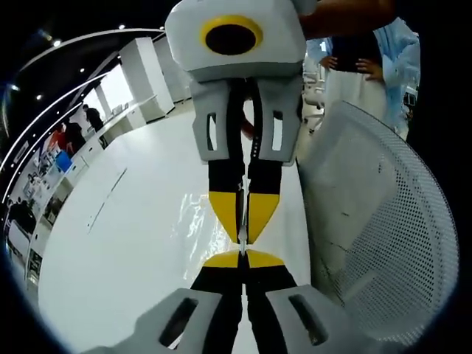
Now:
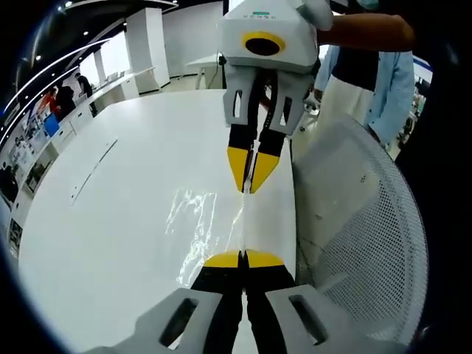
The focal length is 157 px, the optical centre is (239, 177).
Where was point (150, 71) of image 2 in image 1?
[153, 99]
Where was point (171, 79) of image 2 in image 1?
[175, 104]
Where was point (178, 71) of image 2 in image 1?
[180, 96]
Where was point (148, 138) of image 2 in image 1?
[156, 163]
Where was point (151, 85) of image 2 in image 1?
[157, 113]
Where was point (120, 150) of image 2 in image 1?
[131, 178]
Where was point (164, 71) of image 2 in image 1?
[167, 97]
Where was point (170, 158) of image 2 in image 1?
[179, 180]
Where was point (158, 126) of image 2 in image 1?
[165, 150]
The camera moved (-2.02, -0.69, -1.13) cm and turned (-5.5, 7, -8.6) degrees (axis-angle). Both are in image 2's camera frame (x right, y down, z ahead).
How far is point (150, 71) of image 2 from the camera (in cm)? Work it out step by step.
In image 1: (153, 99)
Lens distortion: too large to triangulate
Estimated depth ~ 266.4 cm
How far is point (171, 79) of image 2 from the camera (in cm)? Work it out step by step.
In image 1: (175, 104)
Lens distortion: too large to triangulate
Estimated depth ~ 377.1 cm
